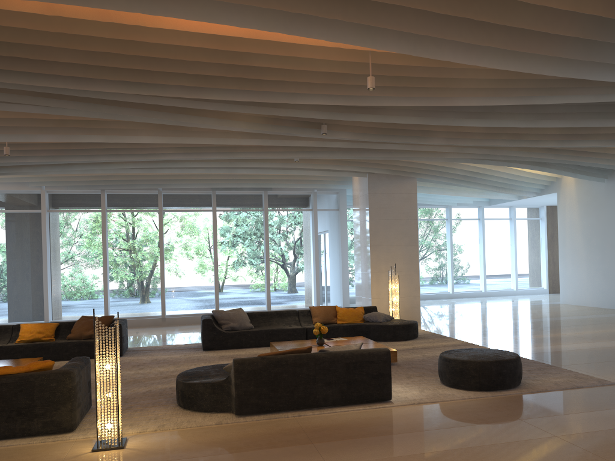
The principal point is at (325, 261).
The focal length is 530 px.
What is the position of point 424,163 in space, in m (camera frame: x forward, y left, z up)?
(12.59, -2.34, 2.31)

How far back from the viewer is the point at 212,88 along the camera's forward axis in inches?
248

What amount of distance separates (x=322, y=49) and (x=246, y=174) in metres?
7.57

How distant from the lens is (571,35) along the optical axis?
5.19 m

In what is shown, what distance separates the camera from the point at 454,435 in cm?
461

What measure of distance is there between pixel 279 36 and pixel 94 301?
33.3 ft

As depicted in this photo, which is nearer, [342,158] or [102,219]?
[342,158]

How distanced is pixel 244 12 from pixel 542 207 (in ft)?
62.9

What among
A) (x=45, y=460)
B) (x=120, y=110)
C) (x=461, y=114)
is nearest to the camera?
(x=45, y=460)

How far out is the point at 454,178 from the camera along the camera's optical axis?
553 inches

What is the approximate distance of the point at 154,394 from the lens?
6362 mm

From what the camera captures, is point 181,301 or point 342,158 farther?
point 181,301

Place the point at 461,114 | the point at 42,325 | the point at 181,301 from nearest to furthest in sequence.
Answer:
the point at 461,114
the point at 42,325
the point at 181,301

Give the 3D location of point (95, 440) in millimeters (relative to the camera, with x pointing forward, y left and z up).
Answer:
(4749, 2058, -1603)

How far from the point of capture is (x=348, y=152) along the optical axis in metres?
10.0

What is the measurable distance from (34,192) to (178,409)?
9982mm

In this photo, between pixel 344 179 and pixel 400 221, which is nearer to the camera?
pixel 400 221

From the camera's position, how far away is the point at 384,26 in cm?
469

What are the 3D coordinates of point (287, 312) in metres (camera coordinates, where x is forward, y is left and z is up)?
(10.51, 0.75, -1.01)

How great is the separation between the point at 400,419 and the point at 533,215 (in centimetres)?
1814

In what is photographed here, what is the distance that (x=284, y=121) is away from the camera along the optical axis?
7.95 meters

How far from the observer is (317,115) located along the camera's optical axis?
7.29 meters

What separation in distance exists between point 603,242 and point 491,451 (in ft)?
41.7
